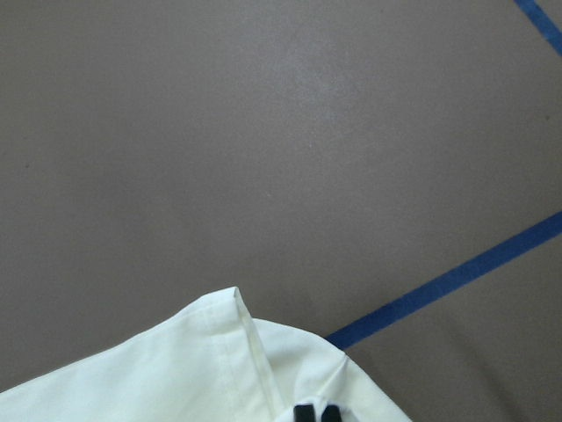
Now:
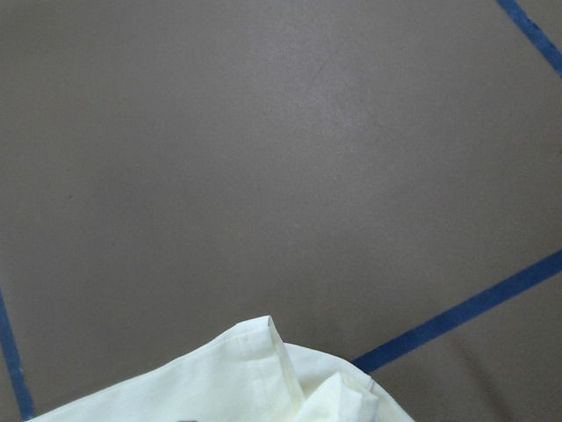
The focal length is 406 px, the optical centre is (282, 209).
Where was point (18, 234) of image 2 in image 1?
out of view
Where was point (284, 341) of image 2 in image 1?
[253, 316]
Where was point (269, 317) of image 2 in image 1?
[235, 289]
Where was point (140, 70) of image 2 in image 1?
[106, 33]
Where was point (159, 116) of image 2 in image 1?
[124, 81]
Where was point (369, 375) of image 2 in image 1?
[344, 352]
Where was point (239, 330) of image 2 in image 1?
[203, 302]
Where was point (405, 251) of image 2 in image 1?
[383, 221]
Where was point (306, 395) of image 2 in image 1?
[274, 372]
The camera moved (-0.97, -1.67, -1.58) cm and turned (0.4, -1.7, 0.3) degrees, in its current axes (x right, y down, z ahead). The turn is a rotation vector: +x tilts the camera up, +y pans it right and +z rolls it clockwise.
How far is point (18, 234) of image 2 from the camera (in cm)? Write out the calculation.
Same point in image 1: out of view, so can't triangulate
Estimated depth ≈ 28.8 cm
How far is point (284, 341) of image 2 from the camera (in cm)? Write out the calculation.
Same point in image 1: (253, 316)
Lens distortion: small
With the camera's turn undone = (253, 316) rotated by (-0.4, 1.7, -0.3) degrees = (266, 319)
Shift in y = 319 - 341 = -22 px
Pixels from centre = 319 - 209 = 110 px
Depth = (focal length · move down - pixels from centre · move ahead) / shift = (406 · (-1.67) - 110 · (-1.58)) / (-22) = (-678.02 - (-173.8)) / (-22) = -504.22 / (-22) = 22.9 cm
